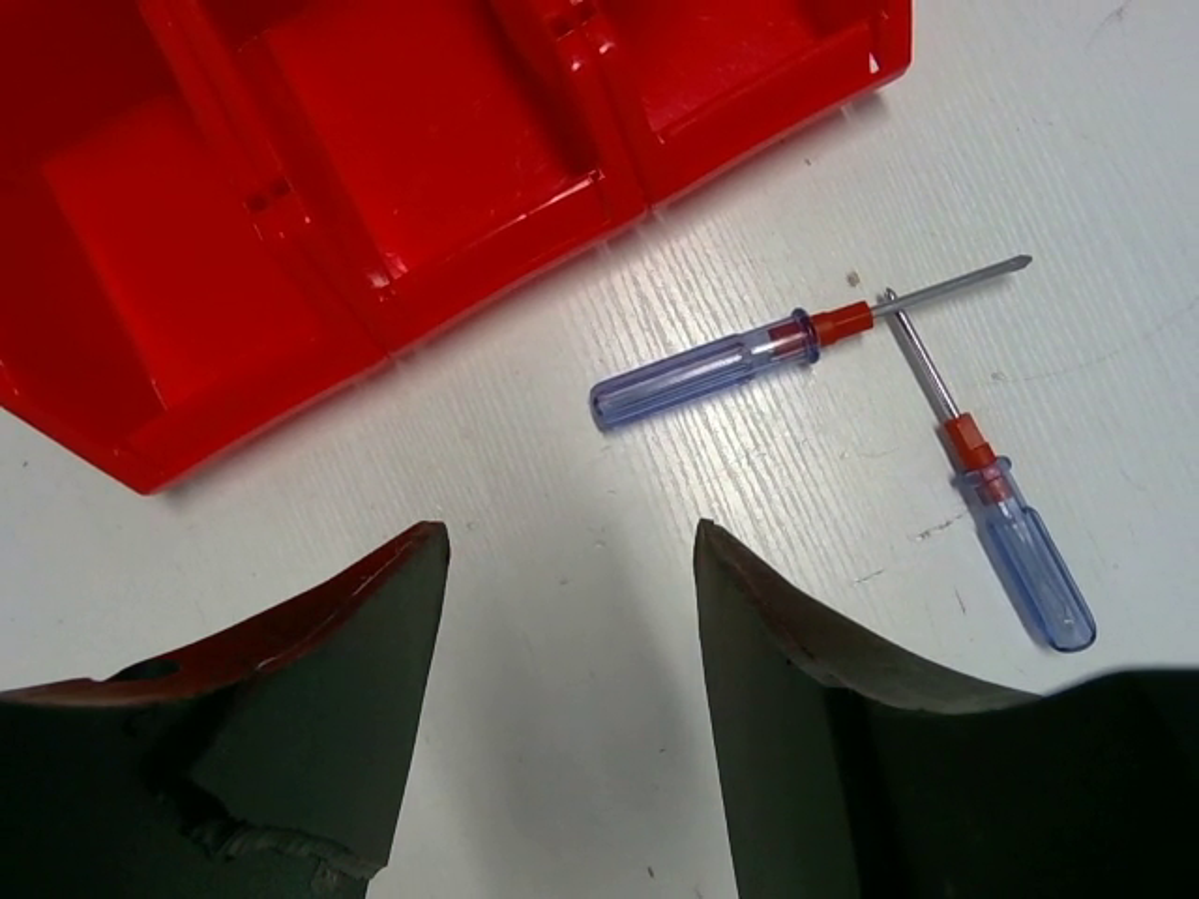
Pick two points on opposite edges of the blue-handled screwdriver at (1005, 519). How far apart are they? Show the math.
Physical span ≈ 15.5 cm
Opposite edges: (897, 313), (1075, 651)
Span in pixels = √((1075 − 897)² + (651 − 313)²) = 382 px
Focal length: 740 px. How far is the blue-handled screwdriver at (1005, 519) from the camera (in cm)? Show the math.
Distance = focal length × physical span ÷ span in pixels = 740 × 15.5 ÷ 382 = 30.0 cm
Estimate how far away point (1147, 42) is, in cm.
31.0
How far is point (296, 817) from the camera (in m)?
0.078
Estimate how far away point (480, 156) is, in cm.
32.3
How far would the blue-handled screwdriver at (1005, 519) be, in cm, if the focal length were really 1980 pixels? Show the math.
Distance = focal length × physical span ÷ span in pixels = 1980 × 15.5 ÷ 382 = 80.3 cm
